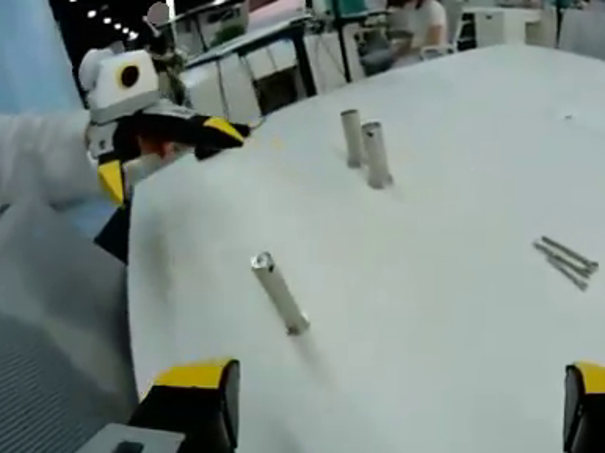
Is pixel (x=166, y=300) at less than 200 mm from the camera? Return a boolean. False
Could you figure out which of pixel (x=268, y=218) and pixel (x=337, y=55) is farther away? Pixel (x=337, y=55)
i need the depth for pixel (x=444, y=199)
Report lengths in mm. 280 mm
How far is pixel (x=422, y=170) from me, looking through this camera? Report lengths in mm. 330 mm
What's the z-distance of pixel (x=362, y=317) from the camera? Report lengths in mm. 211 mm
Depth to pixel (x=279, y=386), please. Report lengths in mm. 189 mm
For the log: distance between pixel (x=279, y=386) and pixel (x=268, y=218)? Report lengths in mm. 188 mm
